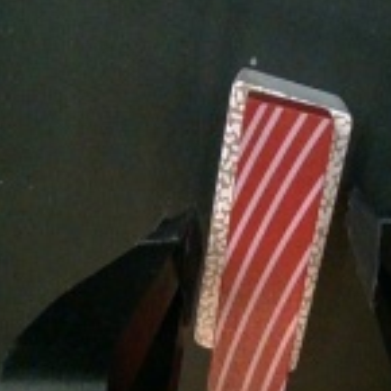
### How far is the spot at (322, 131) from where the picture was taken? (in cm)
about 12.3cm

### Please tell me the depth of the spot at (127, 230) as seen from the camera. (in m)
about 0.171m

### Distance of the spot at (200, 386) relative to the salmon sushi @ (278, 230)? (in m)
about 0.076m

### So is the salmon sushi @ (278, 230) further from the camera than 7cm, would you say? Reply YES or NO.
YES

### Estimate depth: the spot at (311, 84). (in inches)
about 5.5in

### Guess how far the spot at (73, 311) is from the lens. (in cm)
about 9.0cm

